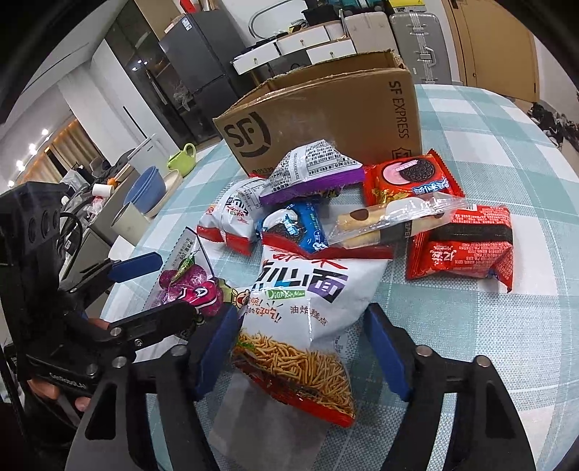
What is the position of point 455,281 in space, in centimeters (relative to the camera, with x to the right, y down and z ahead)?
(10.8, 2.1, 12.6)

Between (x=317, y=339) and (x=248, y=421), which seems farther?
(x=248, y=421)

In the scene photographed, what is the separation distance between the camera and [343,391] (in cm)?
9.4

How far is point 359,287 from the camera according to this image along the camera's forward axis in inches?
4.27

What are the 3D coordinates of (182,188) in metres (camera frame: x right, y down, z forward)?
(-0.261, -0.139, 0.429)

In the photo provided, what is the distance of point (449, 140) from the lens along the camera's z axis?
213 millimetres

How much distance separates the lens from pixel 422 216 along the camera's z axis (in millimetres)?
113

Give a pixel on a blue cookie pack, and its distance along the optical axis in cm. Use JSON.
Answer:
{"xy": [297, 228], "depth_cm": 17.4}

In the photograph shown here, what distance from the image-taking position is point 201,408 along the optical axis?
13.6 cm

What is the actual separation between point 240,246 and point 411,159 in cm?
17.4

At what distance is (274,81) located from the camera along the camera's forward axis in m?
0.293

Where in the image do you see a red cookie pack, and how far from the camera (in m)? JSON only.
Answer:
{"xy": [409, 178], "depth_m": 0.161}

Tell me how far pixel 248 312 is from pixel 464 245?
0.449 feet

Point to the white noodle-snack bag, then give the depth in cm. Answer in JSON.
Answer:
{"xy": [304, 312], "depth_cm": 10.0}

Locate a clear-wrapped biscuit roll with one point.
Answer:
(394,217)

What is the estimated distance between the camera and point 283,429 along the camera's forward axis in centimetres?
11.0

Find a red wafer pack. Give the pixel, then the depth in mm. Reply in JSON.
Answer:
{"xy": [467, 246], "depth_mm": 112}

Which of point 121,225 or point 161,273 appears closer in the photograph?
point 161,273

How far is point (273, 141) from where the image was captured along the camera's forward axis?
0.220 meters

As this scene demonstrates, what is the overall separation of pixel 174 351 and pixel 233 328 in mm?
40

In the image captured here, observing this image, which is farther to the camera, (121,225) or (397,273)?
(121,225)

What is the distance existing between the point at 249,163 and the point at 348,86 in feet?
0.515
